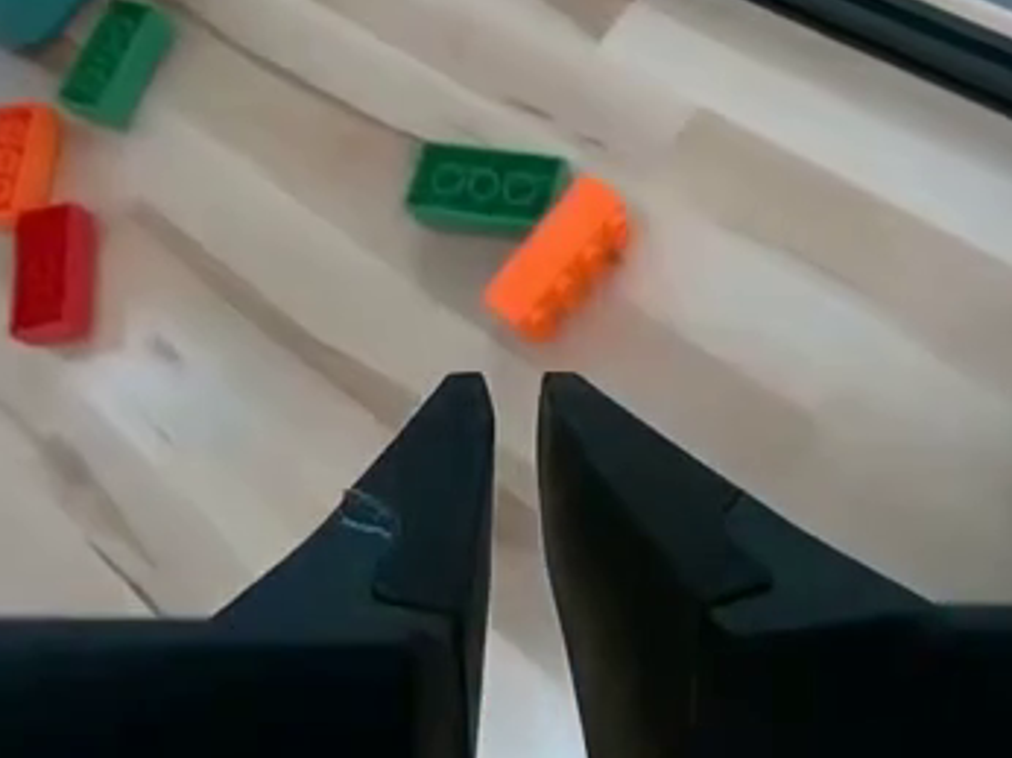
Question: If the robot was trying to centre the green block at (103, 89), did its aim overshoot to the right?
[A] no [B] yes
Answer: [B] yes

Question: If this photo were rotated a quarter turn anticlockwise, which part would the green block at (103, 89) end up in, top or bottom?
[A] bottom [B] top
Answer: [A] bottom

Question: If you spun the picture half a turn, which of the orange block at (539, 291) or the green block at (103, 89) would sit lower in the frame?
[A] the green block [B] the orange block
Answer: [A] the green block

